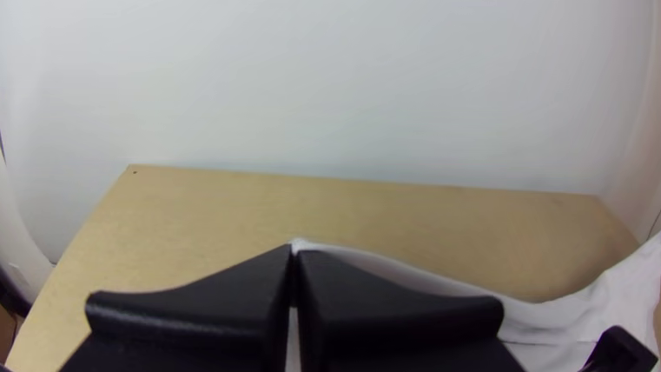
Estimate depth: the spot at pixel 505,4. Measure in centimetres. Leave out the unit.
39.6
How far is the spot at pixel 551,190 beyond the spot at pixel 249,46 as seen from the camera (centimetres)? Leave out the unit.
26.9
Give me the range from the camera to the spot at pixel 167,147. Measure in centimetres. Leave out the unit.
45.2
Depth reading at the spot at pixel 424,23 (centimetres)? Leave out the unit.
40.6
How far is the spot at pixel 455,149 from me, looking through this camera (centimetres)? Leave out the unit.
54.1
